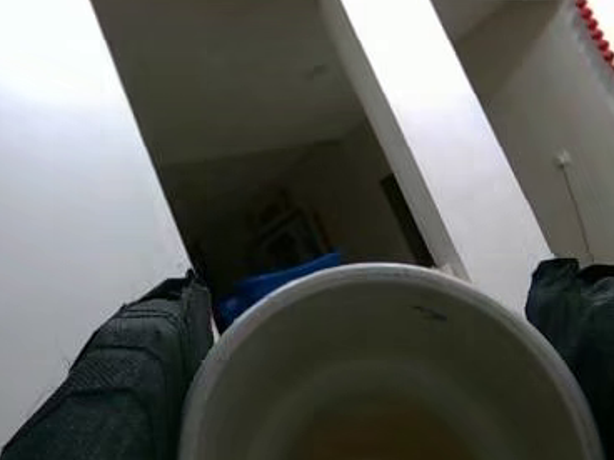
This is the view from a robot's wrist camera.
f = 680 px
[request] At what distance from the camera does the surface at (364, 329) appear? Round it. Tell me briefly.
[reply] About 8 cm.
[request] Which lies at the greater depth: the surface at (194, 295) or the surface at (80, 419)? Tell me briefly.
[reply] the surface at (194, 295)
[request] What's the distance to the surface at (506, 309) from the camera position? Round it. Answer in a sentence.
[reply] It's 8 cm away.
